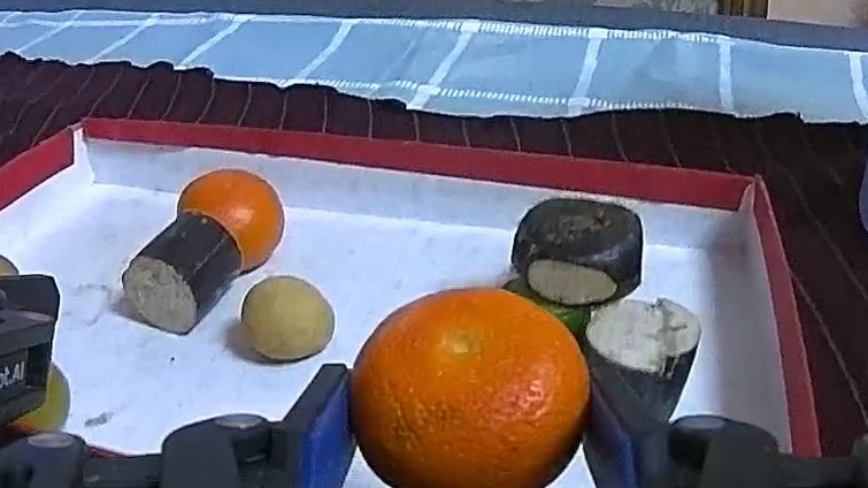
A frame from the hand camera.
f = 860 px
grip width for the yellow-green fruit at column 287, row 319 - 0.03 meters
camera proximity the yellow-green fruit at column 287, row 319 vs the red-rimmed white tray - The yellow-green fruit
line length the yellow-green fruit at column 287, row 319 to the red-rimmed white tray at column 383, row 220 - 0.10 meters
